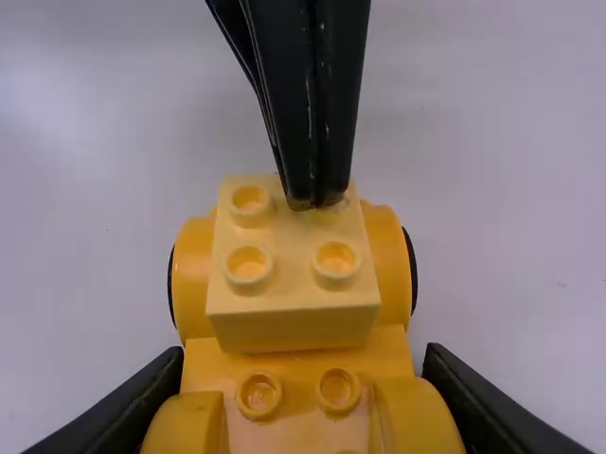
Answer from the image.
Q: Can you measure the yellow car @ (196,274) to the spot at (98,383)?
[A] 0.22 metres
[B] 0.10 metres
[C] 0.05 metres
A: C
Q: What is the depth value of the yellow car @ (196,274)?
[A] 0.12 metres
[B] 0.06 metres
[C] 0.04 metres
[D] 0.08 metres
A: D
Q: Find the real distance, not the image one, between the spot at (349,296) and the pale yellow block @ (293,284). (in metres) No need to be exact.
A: 0.01 metres.
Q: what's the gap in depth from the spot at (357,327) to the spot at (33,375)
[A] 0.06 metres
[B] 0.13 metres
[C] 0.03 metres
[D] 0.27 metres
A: C
